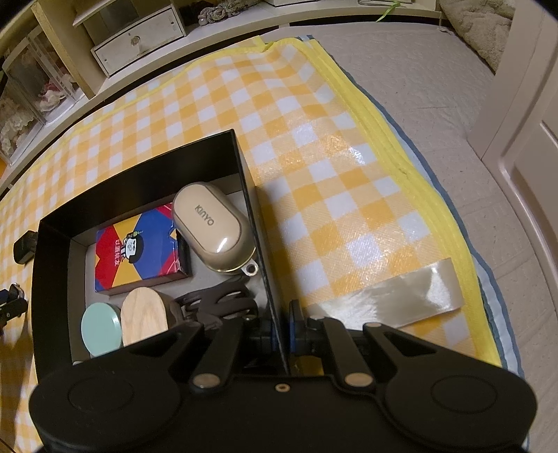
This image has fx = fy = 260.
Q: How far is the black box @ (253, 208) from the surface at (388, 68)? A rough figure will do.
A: About 12in, straight-line.
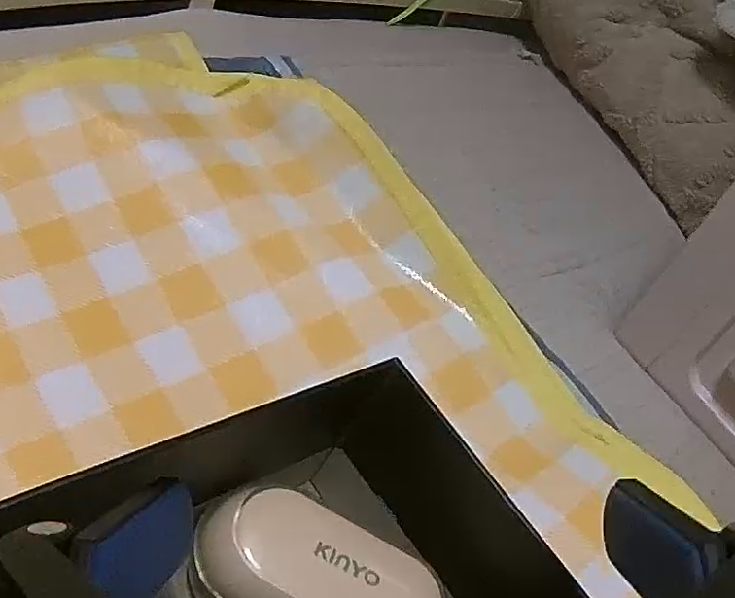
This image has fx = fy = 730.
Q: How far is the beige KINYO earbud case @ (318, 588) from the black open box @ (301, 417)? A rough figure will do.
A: About 2in, straight-line.
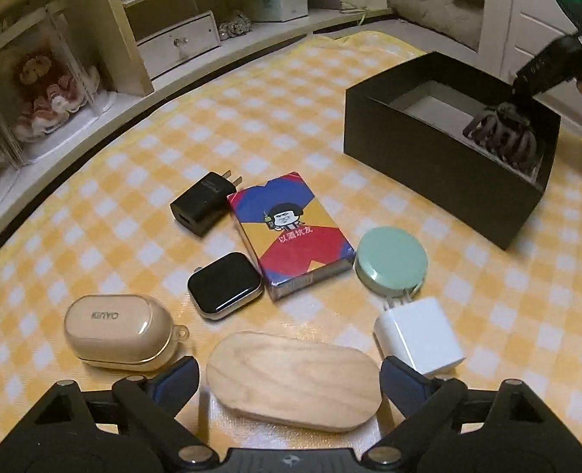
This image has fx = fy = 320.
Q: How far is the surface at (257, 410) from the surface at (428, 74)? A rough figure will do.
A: About 16in, straight-line.
